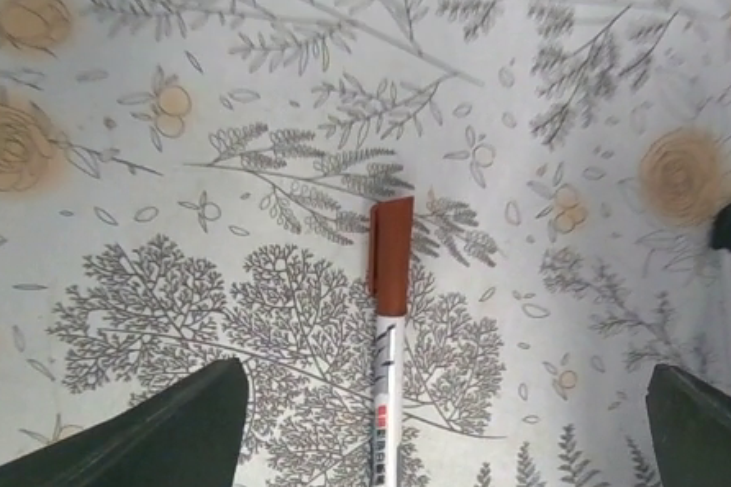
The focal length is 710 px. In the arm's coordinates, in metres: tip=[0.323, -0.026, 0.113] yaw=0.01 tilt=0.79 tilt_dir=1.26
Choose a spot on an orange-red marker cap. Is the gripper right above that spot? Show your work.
Orange-red marker cap: pixel (392, 215)
Spot straight below the gripper: (362, 303)
Error right in the picture: about 0.009 m
Error up in the picture: about 0.031 m
Picture right, in the arm's axes = (cos(yaw), sin(yaw)) = (cos(0.01), sin(0.01)) = (1.000, 0.010)
Picture up, in the arm's axes = (-sin(yaw), cos(yaw)) = (-0.010, 1.000)
Move = error right * picture right + error up * picture up = 0.009 * (1.000, 0.010) + 0.031 * (-0.010, 1.000) = (0.009, 0.031) m
New position = tip + move = (0.323, -0.026) + (0.009, 0.031) = (0.332, 0.005) m
Length of the move = sqrt(0.009^2 + 0.031^2) = 0.032 m
Lined up (within 0.02 m)? 0.032 >= 0.02, so no
